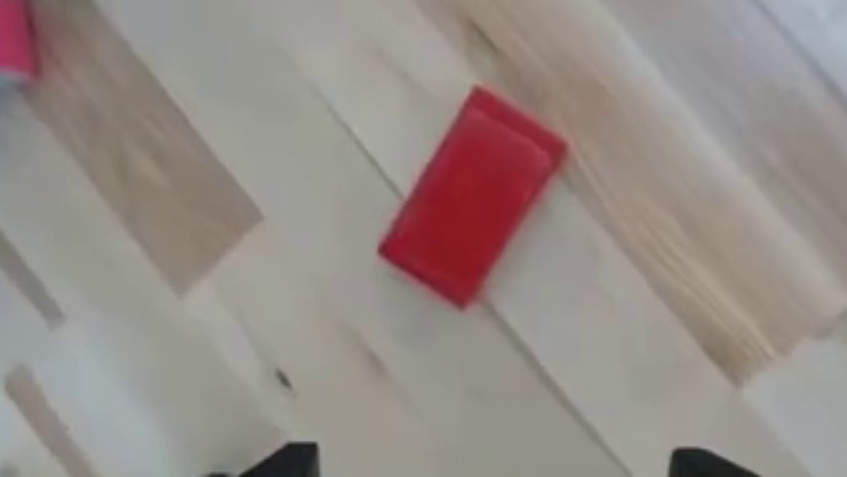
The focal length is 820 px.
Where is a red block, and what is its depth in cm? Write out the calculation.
Position in the image: (472, 194)
Edges: (419, 280), (524, 115)
Span in pixels = sqrt((524 - 419)^2 + (280 - 115)^2) = 196 px
Real span ≈ 6.1 cm
Depth = focal length * real span / span in pixels = 820 * 6.1 / 196 = 25.5 cm
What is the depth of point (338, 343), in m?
0.295
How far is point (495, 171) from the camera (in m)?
0.257
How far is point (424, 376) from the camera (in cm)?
28.9
